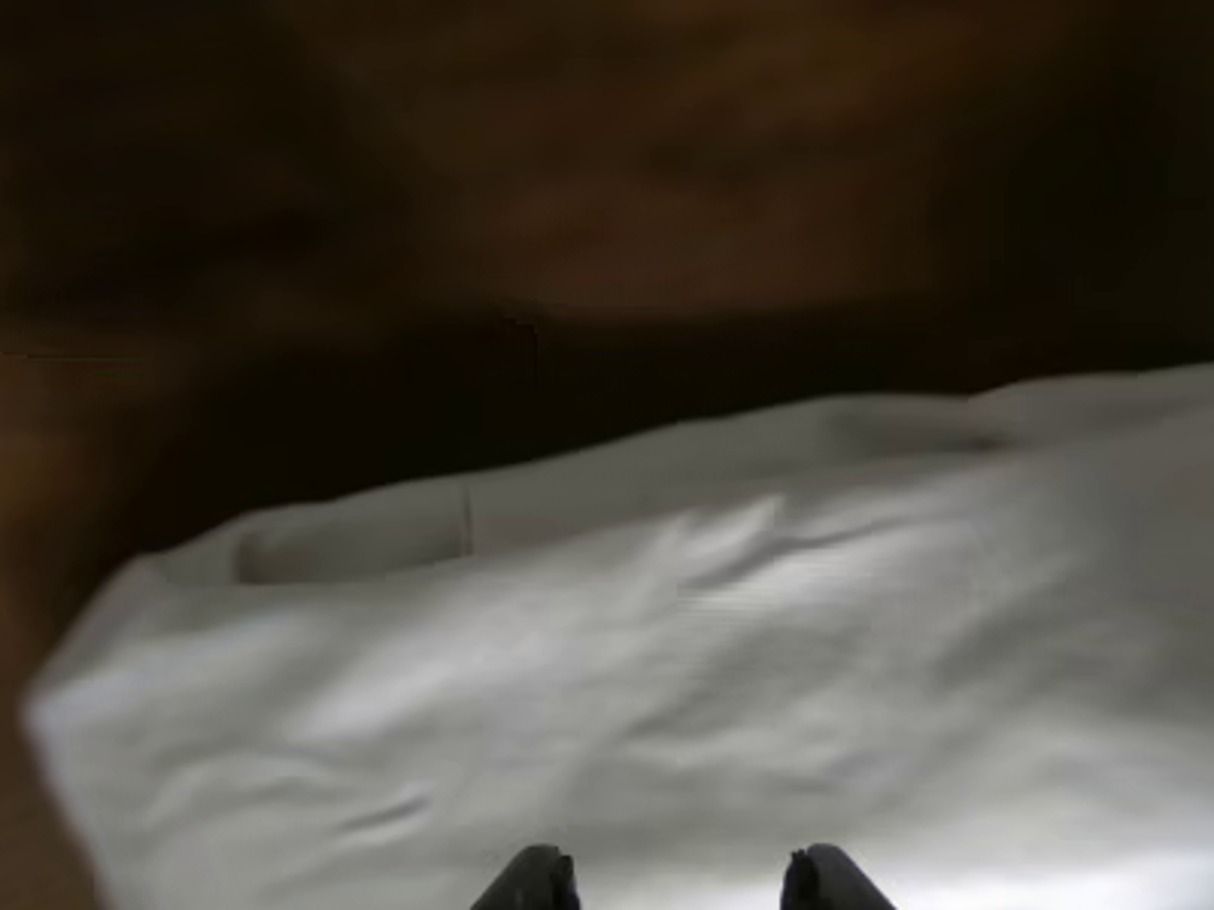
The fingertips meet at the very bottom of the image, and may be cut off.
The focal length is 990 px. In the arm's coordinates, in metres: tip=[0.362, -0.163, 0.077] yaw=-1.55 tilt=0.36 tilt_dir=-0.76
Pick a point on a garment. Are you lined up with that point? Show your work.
Garment: at (742, 626)
Where the gripper would land: (597, 726)
Offset right in the image ≈ 0.020 m
Offset up in the image ≈ 0.014 m
Image right, in the arm's axes = (cos(yaw), sin(yaw)) = (cos(-1.55), sin(-1.55)) = (0.021, -1.000)
Image up, in the arm's axes = (-sin(yaw), cos(yaw)) = (1.000, 0.021)
Move = offset right · image right + offset up · image up = 0.020 · (0.021, -1.000) + 0.014 · (1.000, 0.021) = (0.014, -0.020) m
Goal = tip + move = (0.362, -0.163) + (0.014, -0.020) = (0.376, -0.183) m
Distance to move = √(0.014² + (-0.020)²) = 0.024 m
Lined up (within 0.02 m)? 0.024 ≥ 0.02, so no
